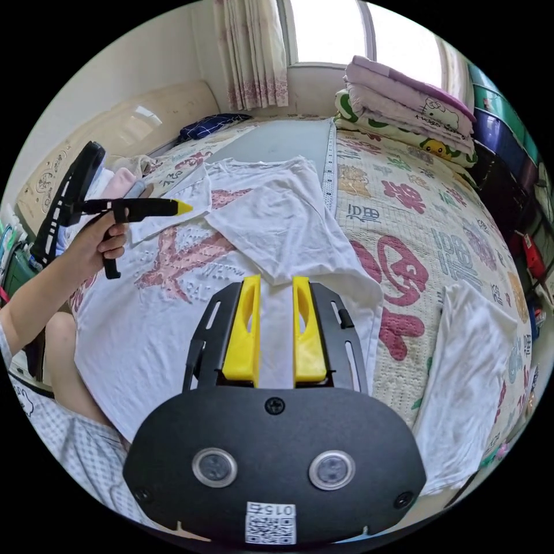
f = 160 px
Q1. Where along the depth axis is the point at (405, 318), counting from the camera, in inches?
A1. 5.8 in.

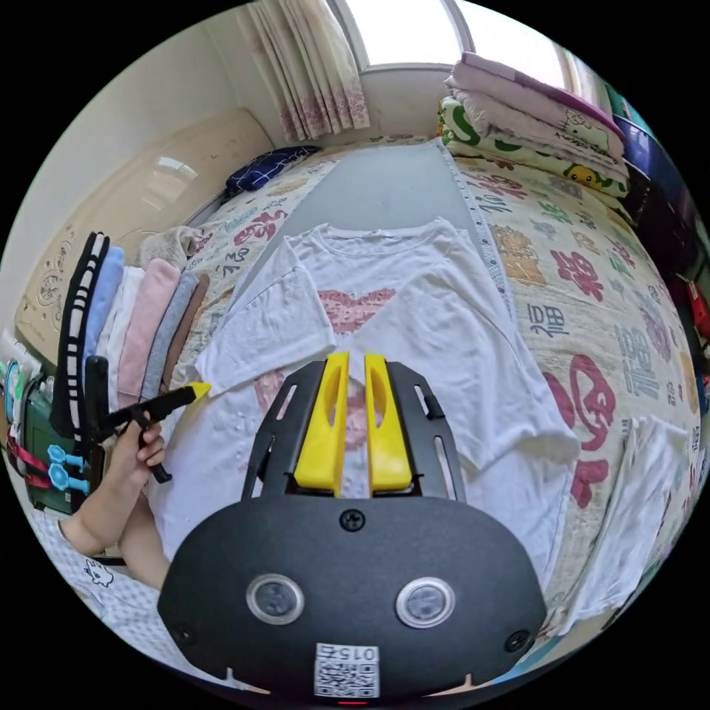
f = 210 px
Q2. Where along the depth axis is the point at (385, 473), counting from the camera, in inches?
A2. 2.4 in.

